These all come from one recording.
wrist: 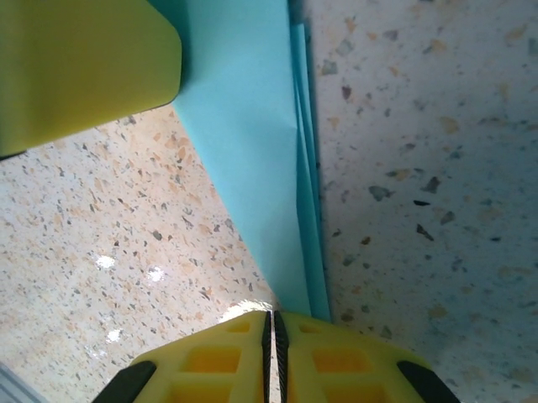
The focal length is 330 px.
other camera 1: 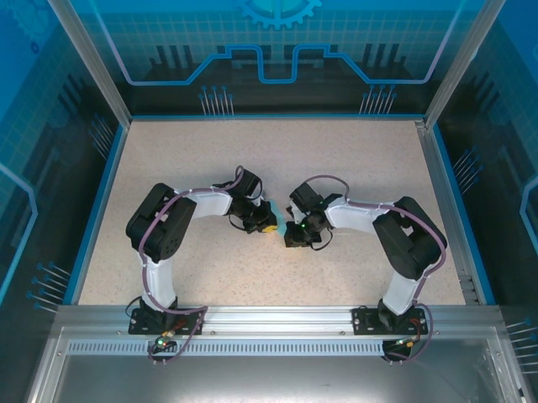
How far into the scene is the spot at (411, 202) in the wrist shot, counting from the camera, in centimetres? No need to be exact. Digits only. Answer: 7
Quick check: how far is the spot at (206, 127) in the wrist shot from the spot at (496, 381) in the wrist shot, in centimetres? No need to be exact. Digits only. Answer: 9
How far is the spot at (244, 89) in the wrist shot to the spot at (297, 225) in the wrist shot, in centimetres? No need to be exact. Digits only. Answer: 3
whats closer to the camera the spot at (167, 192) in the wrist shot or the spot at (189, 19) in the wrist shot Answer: spot at (189, 19) in the wrist shot
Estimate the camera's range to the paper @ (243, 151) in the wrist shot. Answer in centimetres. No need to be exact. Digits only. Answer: 8
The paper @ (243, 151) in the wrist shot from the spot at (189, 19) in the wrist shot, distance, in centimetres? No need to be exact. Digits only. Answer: 3
